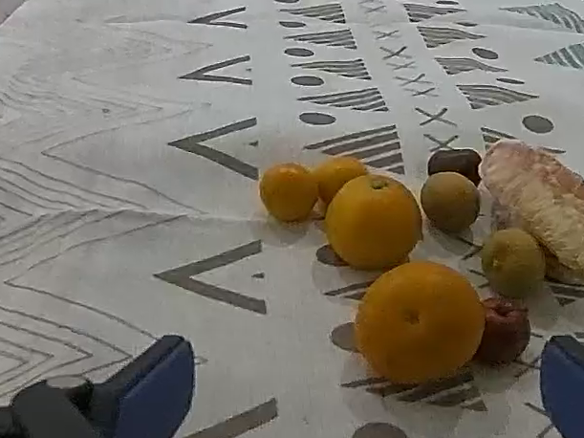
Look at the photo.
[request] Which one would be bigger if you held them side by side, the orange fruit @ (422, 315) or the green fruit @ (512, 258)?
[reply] orange fruit
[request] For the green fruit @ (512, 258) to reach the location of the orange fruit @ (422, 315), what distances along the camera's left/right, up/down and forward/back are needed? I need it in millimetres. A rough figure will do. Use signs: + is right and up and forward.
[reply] (-39, -13, -48)
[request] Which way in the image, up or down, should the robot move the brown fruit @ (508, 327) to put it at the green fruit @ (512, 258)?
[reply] up
